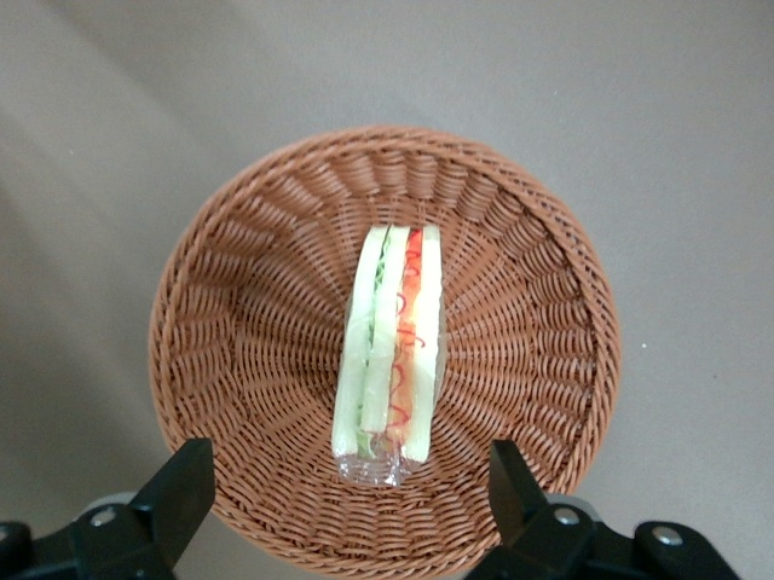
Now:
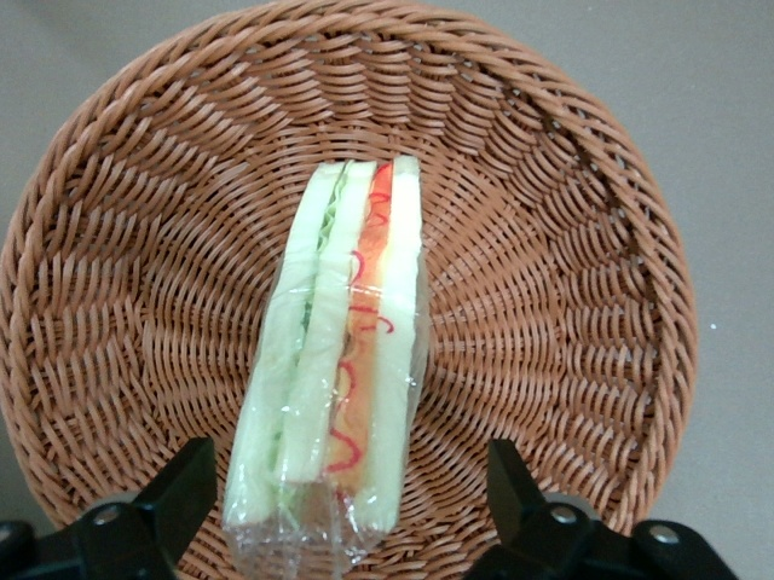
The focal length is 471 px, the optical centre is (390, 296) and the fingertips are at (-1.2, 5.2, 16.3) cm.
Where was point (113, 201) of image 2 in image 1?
[229, 249]
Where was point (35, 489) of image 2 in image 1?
[170, 445]
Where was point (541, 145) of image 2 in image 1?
[521, 222]
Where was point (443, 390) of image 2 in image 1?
[449, 385]
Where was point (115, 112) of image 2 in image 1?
[243, 196]
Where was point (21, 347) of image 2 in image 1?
[168, 347]
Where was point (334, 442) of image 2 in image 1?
[393, 411]
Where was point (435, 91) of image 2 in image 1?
[452, 183]
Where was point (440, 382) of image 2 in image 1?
[448, 379]
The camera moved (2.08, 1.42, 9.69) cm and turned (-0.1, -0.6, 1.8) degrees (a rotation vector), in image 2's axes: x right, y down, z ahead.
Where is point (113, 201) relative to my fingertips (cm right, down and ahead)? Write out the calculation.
Same point in image 1: (229, 249)
Lens distortion: small
Corrected for the turn = (229, 249) rotated by (0.1, 0.6, -1.8) degrees = (233, 253)
Parallax in x = 233 − 113 = 120 px
Pixels from centre = 233 − 390 = -157 px
Depth = (focal length × move right − pixels from centre × move ahead) / parallax = (471 × 2.08 − (-157) × 9.69) / 120 = (979.68 − (-1521.33)) / 120 = 2501.01 / 120 = 20.8 cm
Right of the camera ≈ -12.4 cm
Down from the camera ≈ -4.2 cm
From the fingertips = (right, down, depth) − fingertips = (-12.4, -4.2, 20.8) − (-1.2, 5.2, 16.3) = (-11.2, -9.4, 4.5) cm
Would the fingertips close on that exact spot? no
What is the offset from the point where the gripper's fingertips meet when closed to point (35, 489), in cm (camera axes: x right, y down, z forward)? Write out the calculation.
Same point in image 1: (170, 445)
Lens distortion: small
Corrected for the turn = (170, 445) rotated by (0.1, 0.6, -1.8) degrees = (181, 450)
Parallax in x = 181 − 35 = 146 px
Pixels from centre = 181 − 390 = -209 px
Depth = (focal length × move right − pixels from centre × move ahead) / parallax = (471 × 2.08 − (-209) × 9.69) / 146 = (979.68 − (-2025.21)) / 146 = 3004.89 / 146 = 20.6 cm
Right of the camera ≈ -15.6 cm
Down from the camera ≈ 8.6 cm
From the fingertips = (right, down, depth) − fingertips = (-15.6, 8.6, 20.6) − (-1.2, 5.2, 16.3) = (-14.4, 3.4, 4.3) cm
Would the fingertips close on that exact spot? no
